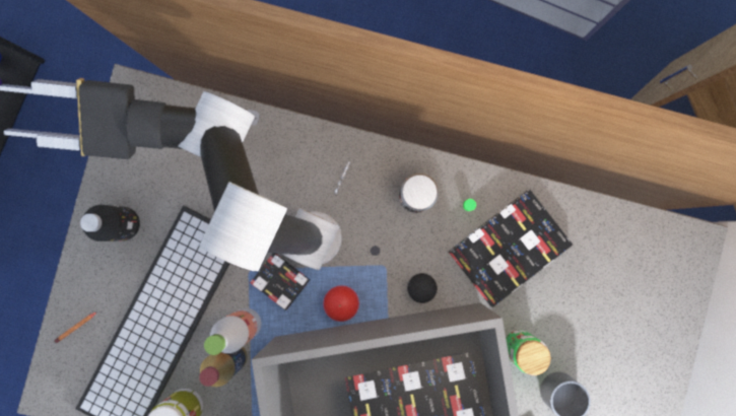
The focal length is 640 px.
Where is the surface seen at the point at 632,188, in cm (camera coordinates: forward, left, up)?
(137.5, -58.0, 4.3)

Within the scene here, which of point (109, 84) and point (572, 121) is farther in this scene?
point (572, 121)

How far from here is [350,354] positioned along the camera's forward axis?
121.5 cm

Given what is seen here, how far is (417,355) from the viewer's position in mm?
1212

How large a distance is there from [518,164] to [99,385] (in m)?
0.997

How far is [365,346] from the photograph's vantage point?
3.278ft

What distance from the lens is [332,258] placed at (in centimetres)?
119.6

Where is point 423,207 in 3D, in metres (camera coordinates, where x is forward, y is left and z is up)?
(1.103, -0.097, 0.001)

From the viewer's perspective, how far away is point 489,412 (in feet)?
3.952

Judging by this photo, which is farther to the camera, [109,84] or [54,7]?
[54,7]

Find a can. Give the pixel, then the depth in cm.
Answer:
(418, 193), 110.4 cm

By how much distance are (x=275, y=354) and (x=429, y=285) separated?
31.6 centimetres

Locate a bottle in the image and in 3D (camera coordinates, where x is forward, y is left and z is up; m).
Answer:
(232, 332), at (1.055, 0.222, -0.205)

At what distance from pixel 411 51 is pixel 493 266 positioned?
50.1 centimetres

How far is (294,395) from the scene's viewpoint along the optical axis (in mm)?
1214

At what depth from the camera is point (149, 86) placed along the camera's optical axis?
124.6cm

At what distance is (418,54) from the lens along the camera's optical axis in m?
0.842

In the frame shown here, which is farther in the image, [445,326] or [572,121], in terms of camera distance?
[445,326]

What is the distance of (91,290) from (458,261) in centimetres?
70.2
